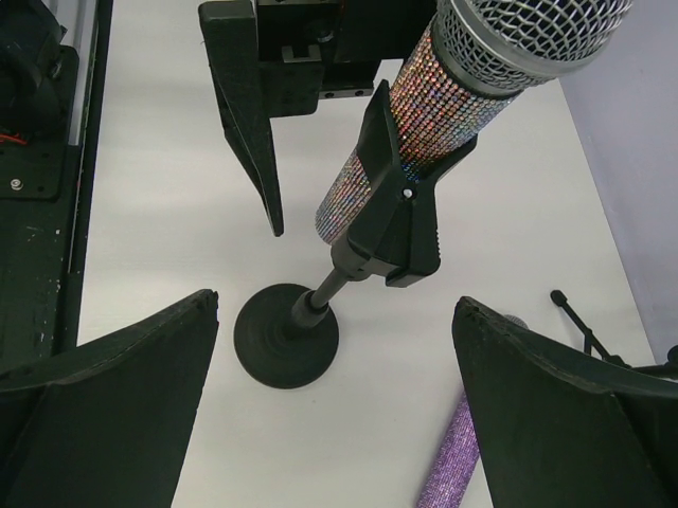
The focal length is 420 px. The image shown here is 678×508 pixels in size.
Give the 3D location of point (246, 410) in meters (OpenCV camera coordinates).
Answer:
(-0.092, 0.153, 0.404)

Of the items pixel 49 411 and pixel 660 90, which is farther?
pixel 660 90

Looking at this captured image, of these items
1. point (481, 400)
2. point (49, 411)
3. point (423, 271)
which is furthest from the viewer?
point (423, 271)

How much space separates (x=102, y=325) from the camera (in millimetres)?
397

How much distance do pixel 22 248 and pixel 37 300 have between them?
2.20 inches

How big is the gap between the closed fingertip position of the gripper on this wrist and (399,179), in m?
0.06

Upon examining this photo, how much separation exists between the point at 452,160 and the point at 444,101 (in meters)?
0.04

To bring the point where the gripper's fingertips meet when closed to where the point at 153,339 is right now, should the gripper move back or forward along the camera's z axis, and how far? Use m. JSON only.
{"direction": "back", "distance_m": 0.049}

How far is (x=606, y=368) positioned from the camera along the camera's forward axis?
3.23 inches

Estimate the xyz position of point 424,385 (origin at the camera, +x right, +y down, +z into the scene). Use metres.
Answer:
(0.093, 0.147, 0.460)

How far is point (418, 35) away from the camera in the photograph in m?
0.21

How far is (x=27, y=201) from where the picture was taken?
41.6 cm

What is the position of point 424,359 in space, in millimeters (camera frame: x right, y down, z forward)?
(95, 120, 471)

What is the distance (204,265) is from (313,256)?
119mm

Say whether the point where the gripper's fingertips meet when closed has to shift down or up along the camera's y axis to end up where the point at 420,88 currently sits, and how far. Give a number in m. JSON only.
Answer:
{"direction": "up", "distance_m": 0.080}

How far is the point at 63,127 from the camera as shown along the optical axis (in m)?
0.44

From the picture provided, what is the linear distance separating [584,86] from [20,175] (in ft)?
2.64

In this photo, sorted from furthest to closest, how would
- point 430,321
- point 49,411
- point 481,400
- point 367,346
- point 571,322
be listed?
point 571,322, point 430,321, point 367,346, point 481,400, point 49,411

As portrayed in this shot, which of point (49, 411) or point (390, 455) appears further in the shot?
point (390, 455)

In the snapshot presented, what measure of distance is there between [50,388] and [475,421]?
0.11m

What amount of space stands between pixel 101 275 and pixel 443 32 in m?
0.40

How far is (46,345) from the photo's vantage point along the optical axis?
1.238 ft

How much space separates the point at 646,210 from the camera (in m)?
0.59

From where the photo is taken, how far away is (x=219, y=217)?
465 mm

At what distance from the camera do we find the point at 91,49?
499 millimetres

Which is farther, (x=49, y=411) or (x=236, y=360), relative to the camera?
(x=236, y=360)

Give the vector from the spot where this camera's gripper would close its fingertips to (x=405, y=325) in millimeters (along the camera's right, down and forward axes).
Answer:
(77, 65, 330)
